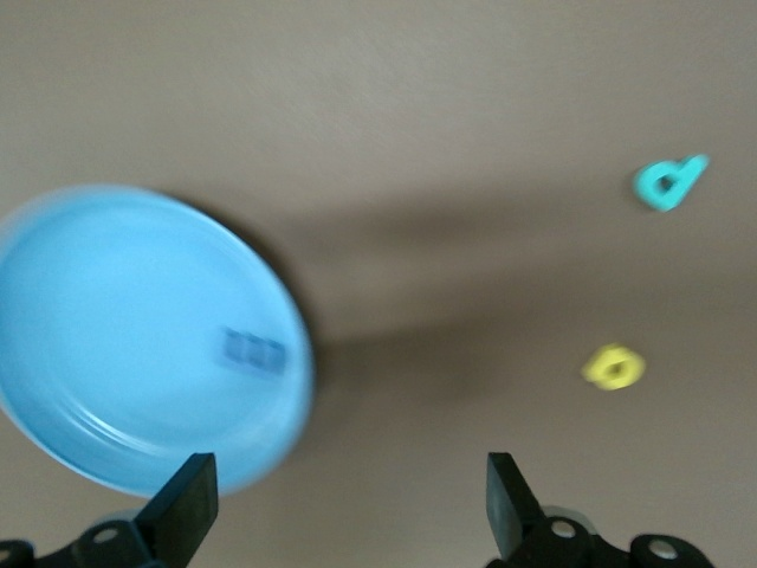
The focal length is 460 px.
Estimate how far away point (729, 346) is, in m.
0.277
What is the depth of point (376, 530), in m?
0.330
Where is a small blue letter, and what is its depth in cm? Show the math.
Pixel: (254, 350)
Edge pixels: (223, 343), (285, 360)
Size in the image = √((285 - 223)² + (360 - 343)²) = 64 px
Real size ≈ 4.1 cm
Depth = focal length × real size / size in the image = 460 × 4.1 / 64 = 29.5 cm
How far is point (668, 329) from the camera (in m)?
0.276
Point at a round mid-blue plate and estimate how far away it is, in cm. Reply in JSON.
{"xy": [71, 391], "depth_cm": 29.5}
